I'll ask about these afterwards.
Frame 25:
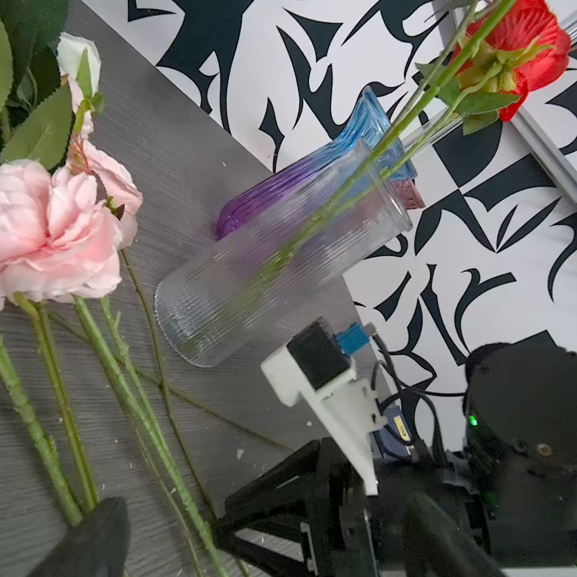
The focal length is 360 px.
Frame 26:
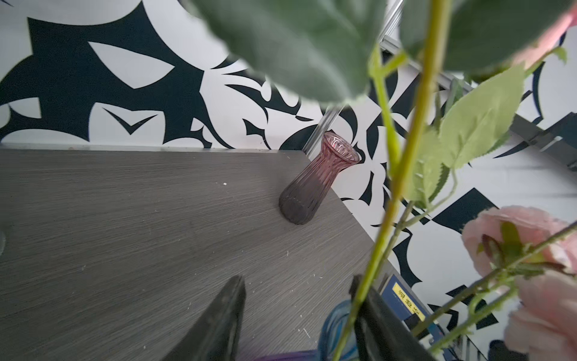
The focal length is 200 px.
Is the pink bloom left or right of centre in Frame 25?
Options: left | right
left

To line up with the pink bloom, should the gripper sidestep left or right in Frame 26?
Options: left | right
right

